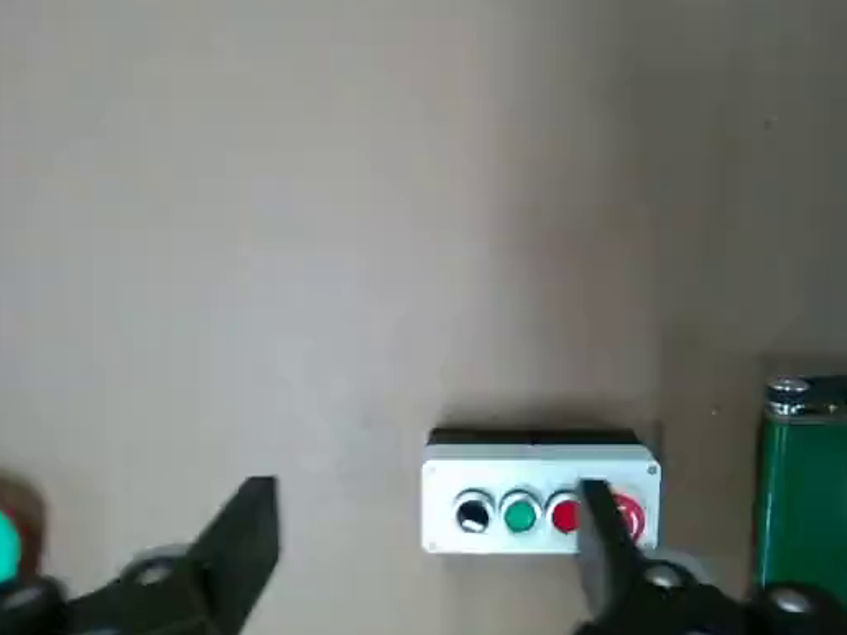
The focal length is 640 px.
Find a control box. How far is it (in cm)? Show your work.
Position in the image: (540, 487)
Edge pixels: (421, 487), (661, 487)
Size in pixels = 661 - 421 = 240 px
Actual size ≈ 17.2 cm
Depth = focal length · actual size / size in pixels = 640 · 17.2 / 240 = 45.9 cm
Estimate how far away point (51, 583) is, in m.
0.108
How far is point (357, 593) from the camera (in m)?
0.538
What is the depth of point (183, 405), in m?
0.518
